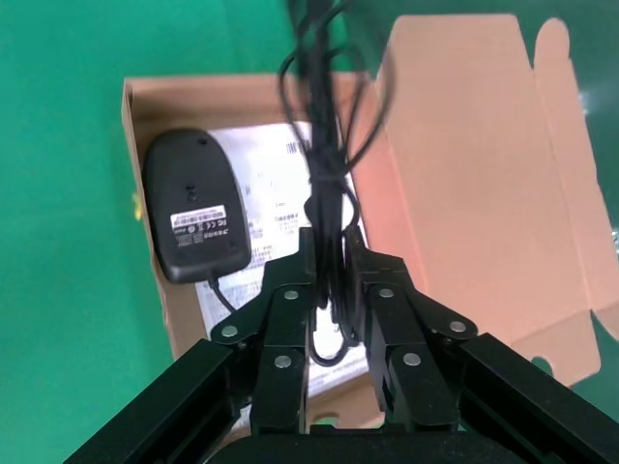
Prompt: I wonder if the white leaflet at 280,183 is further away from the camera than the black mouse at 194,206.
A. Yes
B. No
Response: A.

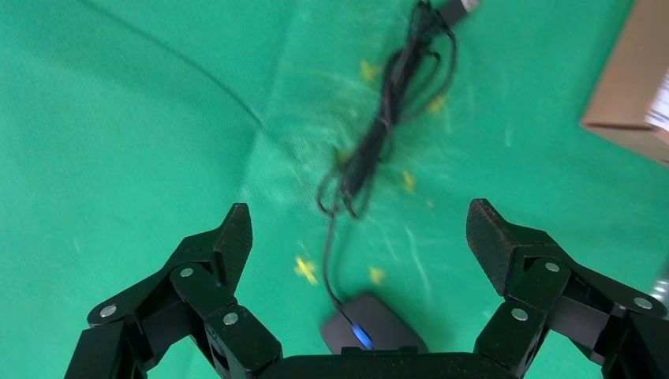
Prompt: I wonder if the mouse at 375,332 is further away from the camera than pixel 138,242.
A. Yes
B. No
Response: A.

